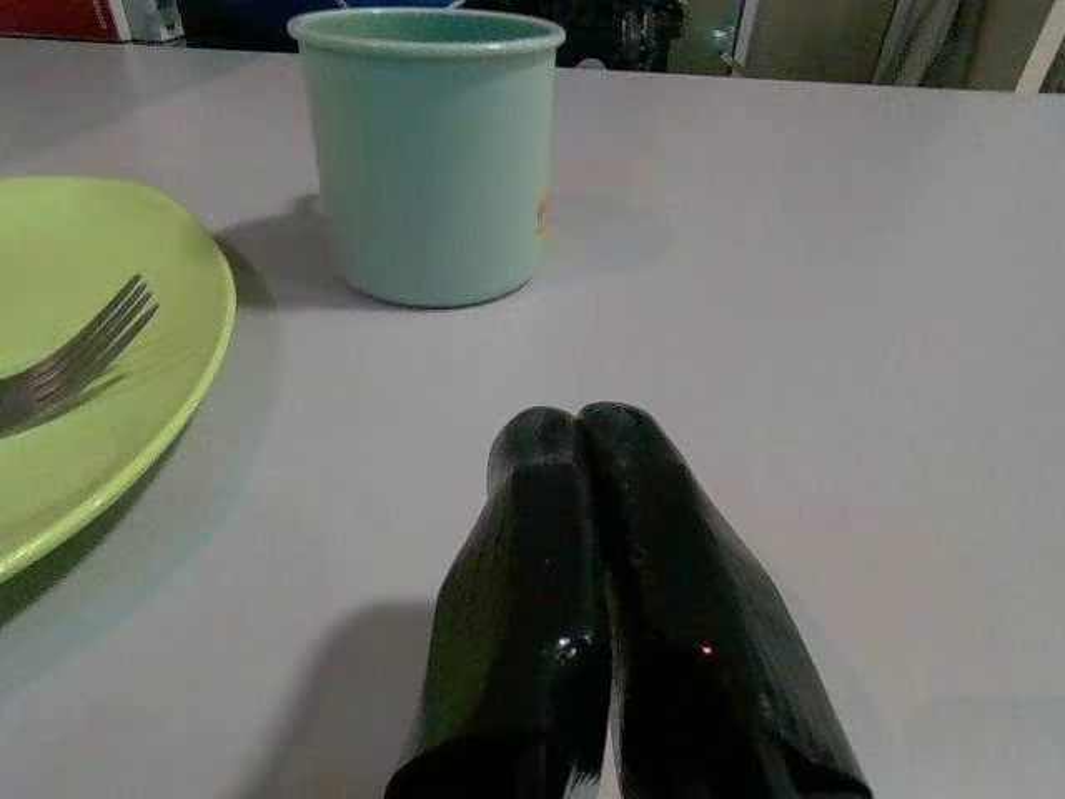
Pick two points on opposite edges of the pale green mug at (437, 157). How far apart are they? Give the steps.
Physical span ≈ 7.6 cm
Edge pixels: (318, 157), (549, 157)
Apparent span = 549 - 318 = 231 px
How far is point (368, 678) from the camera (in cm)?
11.9
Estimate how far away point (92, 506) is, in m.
0.13
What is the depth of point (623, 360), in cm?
20.5
